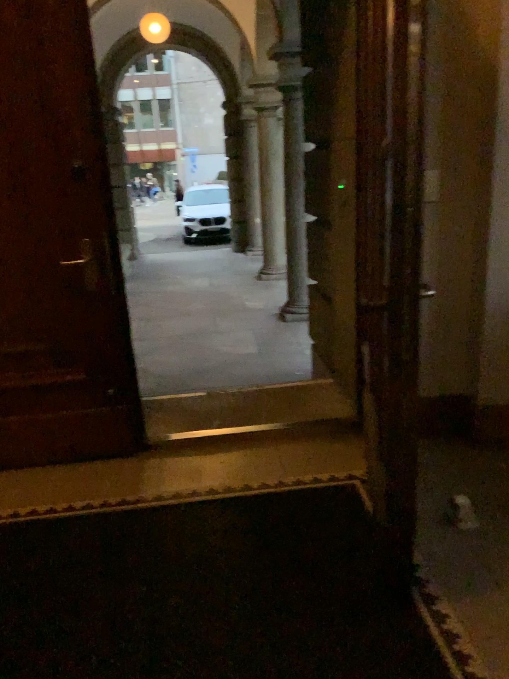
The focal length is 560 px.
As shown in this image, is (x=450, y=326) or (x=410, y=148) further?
(x=450, y=326)

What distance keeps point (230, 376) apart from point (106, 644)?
276 cm

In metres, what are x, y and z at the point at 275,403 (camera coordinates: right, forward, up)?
(0.13, 3.34, -0.42)

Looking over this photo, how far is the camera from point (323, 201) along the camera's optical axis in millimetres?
3559

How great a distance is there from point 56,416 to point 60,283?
2.23ft

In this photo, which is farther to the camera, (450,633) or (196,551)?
(196,551)

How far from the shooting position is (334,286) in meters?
3.29

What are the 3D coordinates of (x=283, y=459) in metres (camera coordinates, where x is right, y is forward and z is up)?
(0.15, 2.78, -0.63)

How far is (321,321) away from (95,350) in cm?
174

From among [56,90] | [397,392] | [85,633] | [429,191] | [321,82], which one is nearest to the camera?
[397,392]

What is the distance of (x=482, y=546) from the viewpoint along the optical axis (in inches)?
82.0

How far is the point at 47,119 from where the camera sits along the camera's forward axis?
2422 mm

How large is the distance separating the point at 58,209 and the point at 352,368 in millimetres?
1701

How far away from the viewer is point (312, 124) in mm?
3738

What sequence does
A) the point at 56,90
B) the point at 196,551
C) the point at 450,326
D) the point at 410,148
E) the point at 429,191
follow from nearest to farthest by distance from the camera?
the point at 410,148, the point at 196,551, the point at 56,90, the point at 429,191, the point at 450,326

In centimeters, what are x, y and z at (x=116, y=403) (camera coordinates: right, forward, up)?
(-69, 284, -36)

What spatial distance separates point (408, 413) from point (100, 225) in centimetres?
166

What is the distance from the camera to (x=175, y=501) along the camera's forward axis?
248 centimetres

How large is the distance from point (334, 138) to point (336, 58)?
391 mm

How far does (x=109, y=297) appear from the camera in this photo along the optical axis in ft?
8.85

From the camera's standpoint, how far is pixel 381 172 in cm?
152

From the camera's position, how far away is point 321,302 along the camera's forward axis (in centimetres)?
394

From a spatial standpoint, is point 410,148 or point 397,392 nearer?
point 410,148
